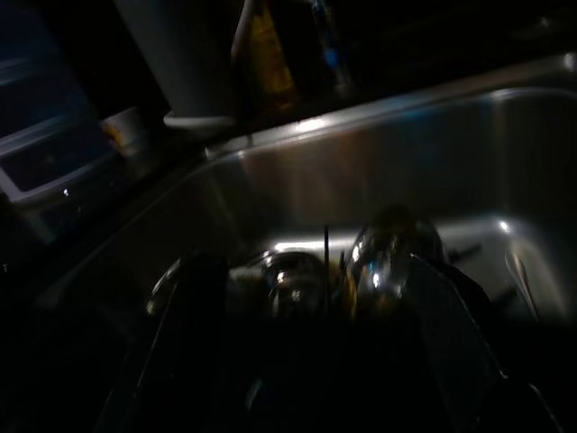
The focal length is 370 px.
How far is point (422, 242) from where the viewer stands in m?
0.361

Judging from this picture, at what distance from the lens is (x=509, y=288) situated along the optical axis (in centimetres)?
39.4

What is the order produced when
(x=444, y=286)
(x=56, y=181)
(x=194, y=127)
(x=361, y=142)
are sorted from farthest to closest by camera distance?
(x=56, y=181)
(x=194, y=127)
(x=361, y=142)
(x=444, y=286)

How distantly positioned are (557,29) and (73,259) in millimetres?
574

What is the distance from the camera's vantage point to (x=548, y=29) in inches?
15.62

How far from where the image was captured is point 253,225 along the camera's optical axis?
1.957ft

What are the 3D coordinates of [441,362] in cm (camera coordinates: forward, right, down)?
(8.6, 3.6, 3.5)

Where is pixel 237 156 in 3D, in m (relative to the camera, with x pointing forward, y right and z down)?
(0.561, -0.079, -0.087)

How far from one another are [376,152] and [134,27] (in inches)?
14.82

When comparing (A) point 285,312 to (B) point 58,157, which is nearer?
(A) point 285,312

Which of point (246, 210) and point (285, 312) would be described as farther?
point (246, 210)

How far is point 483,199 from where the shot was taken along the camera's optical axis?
449 mm

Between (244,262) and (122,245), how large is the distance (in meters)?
0.213

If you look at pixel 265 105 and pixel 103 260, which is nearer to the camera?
pixel 103 260

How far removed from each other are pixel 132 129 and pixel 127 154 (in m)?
0.051

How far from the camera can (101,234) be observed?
0.424 meters

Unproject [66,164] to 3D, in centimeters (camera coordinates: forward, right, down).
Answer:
(65.7, -40.4, -8.8)

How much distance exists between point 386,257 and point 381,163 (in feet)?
0.448

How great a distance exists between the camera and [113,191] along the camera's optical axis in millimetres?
496

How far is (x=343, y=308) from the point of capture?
410 mm

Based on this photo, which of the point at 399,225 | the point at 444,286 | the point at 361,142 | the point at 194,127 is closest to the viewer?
the point at 444,286

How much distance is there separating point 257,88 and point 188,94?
109 mm

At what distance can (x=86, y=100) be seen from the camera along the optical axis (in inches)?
27.19
